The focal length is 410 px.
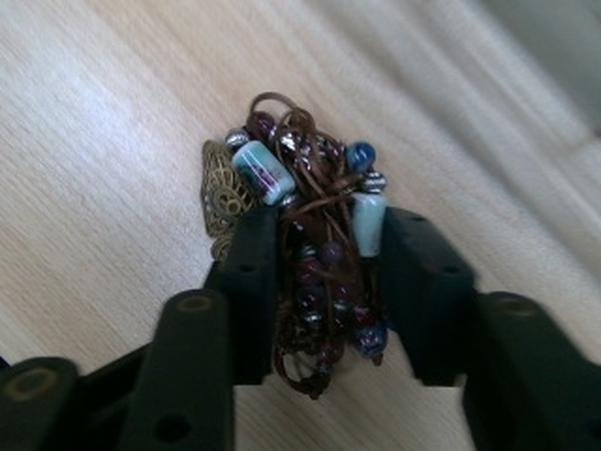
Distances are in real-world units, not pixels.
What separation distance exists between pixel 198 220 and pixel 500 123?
3.32 inches

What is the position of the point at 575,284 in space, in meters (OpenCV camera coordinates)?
(0.075, 0.016, 0.111)

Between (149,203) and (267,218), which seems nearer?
(267,218)

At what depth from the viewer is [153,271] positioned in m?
0.114

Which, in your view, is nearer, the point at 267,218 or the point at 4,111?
the point at 267,218

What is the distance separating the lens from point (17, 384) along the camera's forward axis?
55mm

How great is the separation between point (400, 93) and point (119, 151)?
77 millimetres

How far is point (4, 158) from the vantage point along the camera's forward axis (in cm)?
11.2

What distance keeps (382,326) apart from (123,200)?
0.250 ft

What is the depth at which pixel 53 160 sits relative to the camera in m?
0.111

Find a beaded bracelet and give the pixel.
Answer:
[312, 177]

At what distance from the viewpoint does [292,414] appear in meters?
0.118

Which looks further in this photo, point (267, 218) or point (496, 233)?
point (496, 233)

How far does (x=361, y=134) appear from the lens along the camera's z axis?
0.108 m

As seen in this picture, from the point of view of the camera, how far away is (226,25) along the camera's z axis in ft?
0.347

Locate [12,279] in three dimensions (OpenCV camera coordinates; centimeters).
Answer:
(-8.3, 1.5, 11.6)

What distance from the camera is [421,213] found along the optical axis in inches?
4.34

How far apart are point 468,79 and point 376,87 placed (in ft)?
0.078
